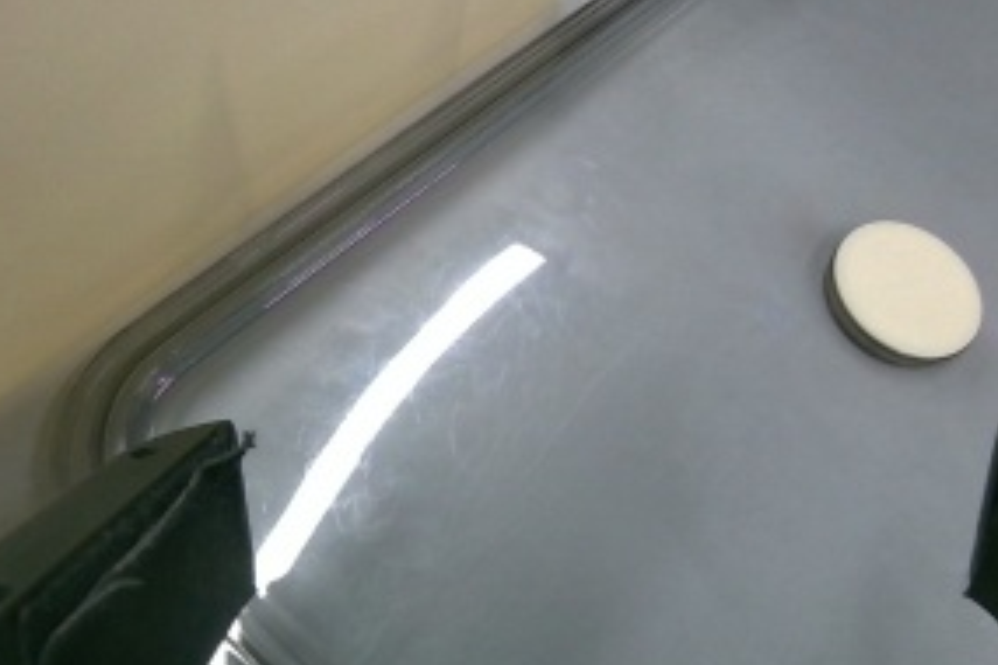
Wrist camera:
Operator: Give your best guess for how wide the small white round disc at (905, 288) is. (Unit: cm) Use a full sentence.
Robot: The span of the small white round disc at (905, 288) from edge to edge is 3.5 cm.
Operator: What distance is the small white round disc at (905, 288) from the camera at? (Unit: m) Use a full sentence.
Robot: From where the picture was taken, the small white round disc at (905, 288) is about 0.170 m away.
